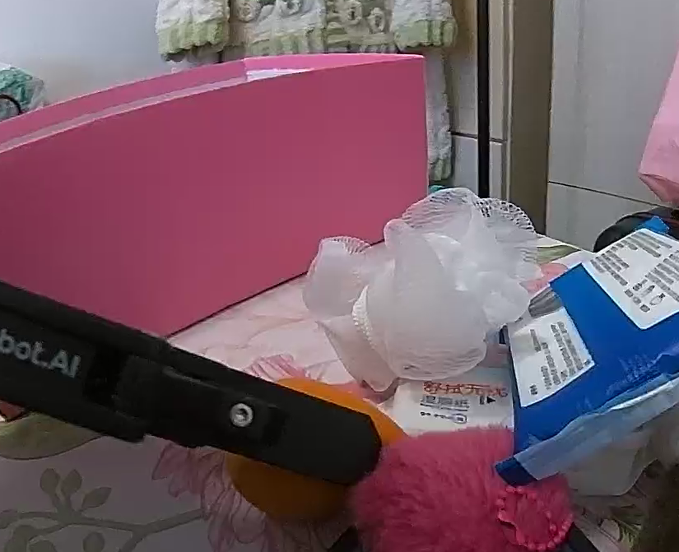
Q: Report the point-to-point distance between the pink pom-pom @ [459, 545] and the pink box @ [188, 219]. [millimetres] No need to be exact.
A: 212 mm.
Q: Report the point-to-point distance between the spot at [374, 366] and the spot at [410, 146]. [millimetres] No need to be exact.
A: 198 mm.
Q: Report the point-to-point distance between the spot at [401, 405] and the spot at [582, 410]. [millimetres] No need to be exact.
A: 68 mm.
